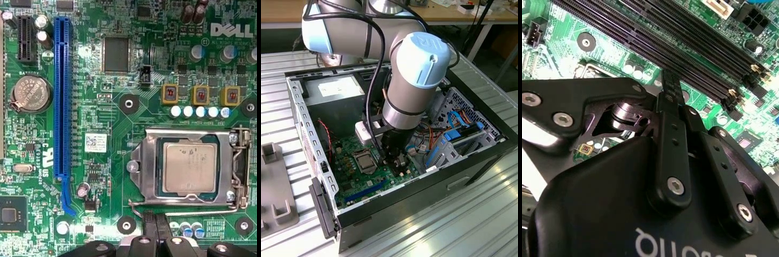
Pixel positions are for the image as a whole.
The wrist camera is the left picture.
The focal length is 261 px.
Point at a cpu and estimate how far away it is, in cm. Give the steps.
Location: (189, 168)
Opposite edges: (163, 167), (216, 168)
Size in pixels = sqrt((216 - 163)^2 + (168 - 167)^2) = 53 px
Actual size ≈ 3.2 cm
Distance = focal length * actual size / size in pixels = 261 * 3.2 / 53 = 15.8 cm
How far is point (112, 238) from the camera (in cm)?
16.3
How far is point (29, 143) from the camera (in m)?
0.16
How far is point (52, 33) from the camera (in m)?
0.15
